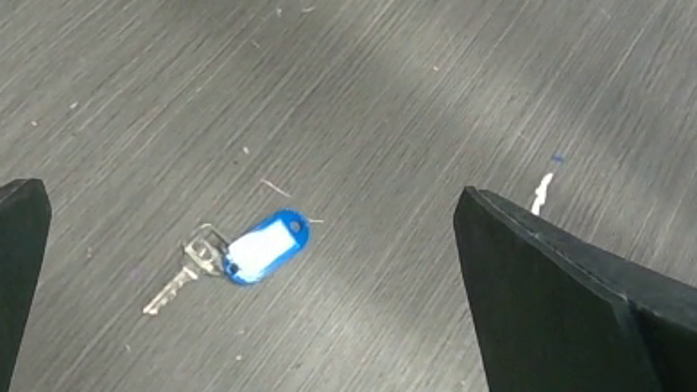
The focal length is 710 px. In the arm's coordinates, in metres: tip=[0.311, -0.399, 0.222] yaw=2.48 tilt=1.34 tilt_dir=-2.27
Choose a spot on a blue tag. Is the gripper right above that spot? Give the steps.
Blue tag: at (264, 247)
Going straight down, the gripper lands at: (182, 338)
Offset right in the picture ≈ 0.037 m
Offset up in the picture ≈ 0.044 m
Picture right, in the arm's axes = (cos(yaw), sin(yaw)) = (cos(2.48), sin(2.48)) = (-0.789, 0.614)
Picture up, in the arm's axes = (-sin(yaw), cos(yaw)) = (-0.614, -0.789)
Move = offset right * picture right + offset up * picture up = 0.037 * (-0.789, 0.614) + 0.044 * (-0.614, -0.789) = (-0.056, -0.012) m
Target = tip + move = (0.311, -0.399) + (-0.056, -0.012) = (0.255, -0.411) m
Distance to move = sqrt((-0.056)^2 + (-0.012)^2) = 0.057 m
Lined up (within 0.02 m)? 0.057 >= 0.02, so no
